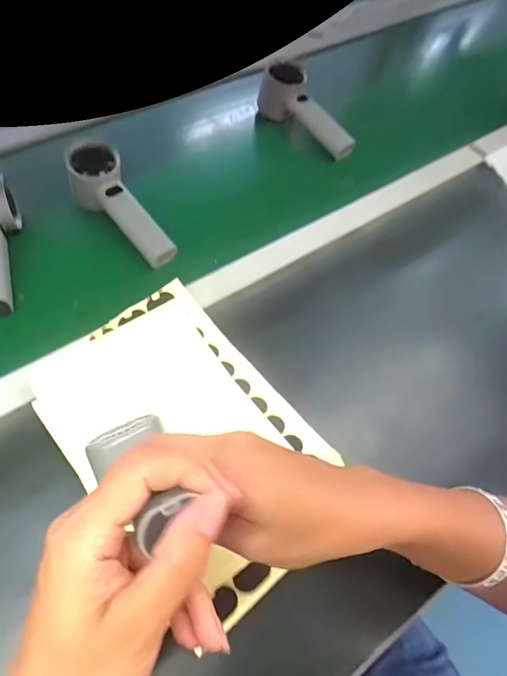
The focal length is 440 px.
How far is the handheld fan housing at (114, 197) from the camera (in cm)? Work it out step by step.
Opposite edges: (78, 143), (155, 268)
Physical span ≈ 15.6 cm
Apparent span = √((155 - 78)² + (268 - 143)²) = 147 px
Distance from the camera = focal length · physical span / apparent span = 440 · 15.6 / 147 = 46.7 cm
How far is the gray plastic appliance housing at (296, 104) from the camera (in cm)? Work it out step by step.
Opposite edges: (269, 64), (338, 160)
Physical span ≈ 15.7 cm
Apparent span = √((338 - 269)² + (160 - 64)²) = 118 px
Distance from the camera = focal length · physical span / apparent span = 440 · 15.7 / 118 = 58.5 cm
